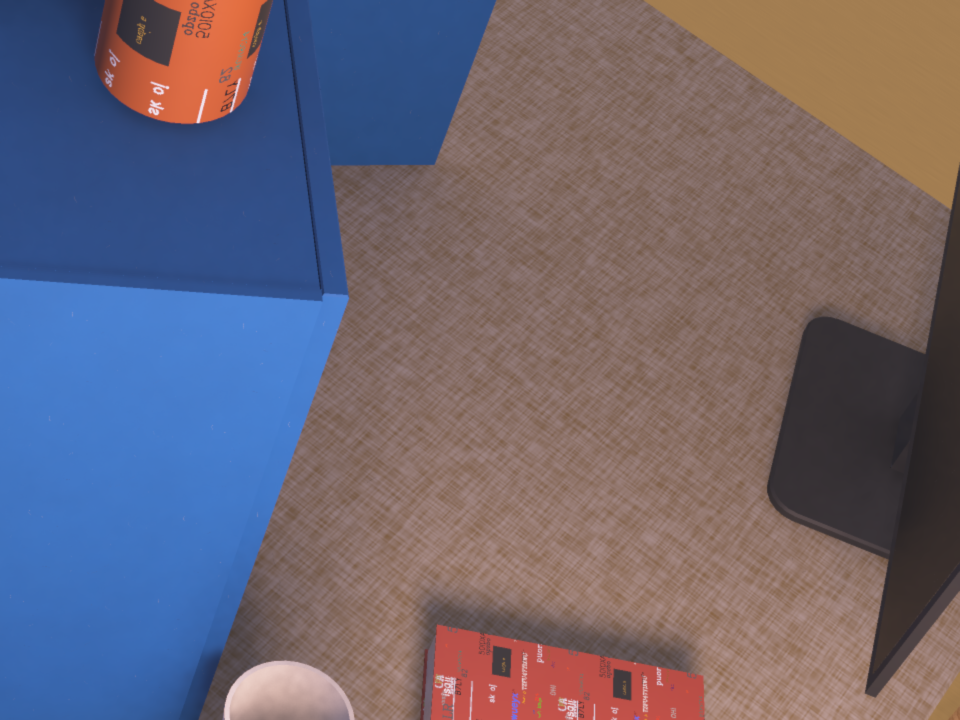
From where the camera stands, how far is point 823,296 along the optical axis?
6.150ft

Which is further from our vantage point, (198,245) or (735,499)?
(735,499)

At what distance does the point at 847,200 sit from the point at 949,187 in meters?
1.26

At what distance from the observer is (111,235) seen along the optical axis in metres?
1.12

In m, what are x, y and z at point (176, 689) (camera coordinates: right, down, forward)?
(-0.190, 0.207, 1.412)

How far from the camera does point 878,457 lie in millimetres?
1762

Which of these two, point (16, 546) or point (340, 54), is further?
point (340, 54)

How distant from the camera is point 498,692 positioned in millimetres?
1499

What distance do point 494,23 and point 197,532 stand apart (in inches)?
32.32

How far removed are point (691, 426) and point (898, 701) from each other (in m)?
0.27

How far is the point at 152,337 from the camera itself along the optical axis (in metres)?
1.14

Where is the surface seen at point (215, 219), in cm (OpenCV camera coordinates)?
(-13.5, -7.2, 114.9)

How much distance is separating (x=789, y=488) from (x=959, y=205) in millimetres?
301

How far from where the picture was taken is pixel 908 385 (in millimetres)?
1822

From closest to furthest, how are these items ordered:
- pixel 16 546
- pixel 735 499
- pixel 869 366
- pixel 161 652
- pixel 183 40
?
pixel 183 40 → pixel 16 546 → pixel 161 652 → pixel 735 499 → pixel 869 366

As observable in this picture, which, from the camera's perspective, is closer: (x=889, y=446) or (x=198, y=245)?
(x=198, y=245)

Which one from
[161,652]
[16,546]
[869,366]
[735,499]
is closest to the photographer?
[16,546]

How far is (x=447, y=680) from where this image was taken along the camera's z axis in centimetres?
149.4

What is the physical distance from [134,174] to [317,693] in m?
0.39

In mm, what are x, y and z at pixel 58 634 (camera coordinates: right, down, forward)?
(-251, 164, 1343)

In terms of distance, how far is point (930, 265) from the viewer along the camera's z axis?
1936mm

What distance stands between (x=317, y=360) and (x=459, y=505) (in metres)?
0.47

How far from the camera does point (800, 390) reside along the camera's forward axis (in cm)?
178.4
